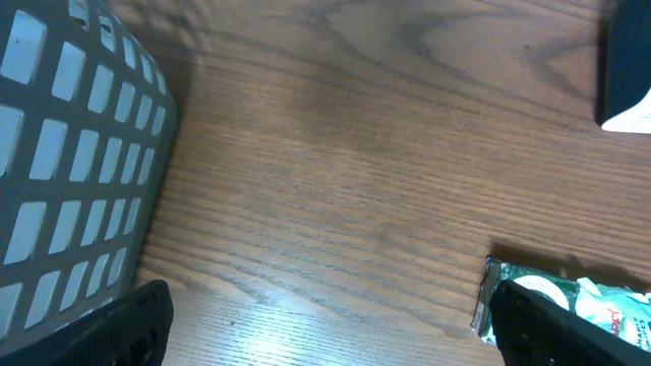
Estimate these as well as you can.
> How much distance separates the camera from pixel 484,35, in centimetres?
28.8
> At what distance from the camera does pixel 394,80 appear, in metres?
0.286
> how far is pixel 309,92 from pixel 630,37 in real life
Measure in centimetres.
26.3
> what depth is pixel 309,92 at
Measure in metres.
0.287
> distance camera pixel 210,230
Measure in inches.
11.0
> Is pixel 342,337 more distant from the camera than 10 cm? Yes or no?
yes
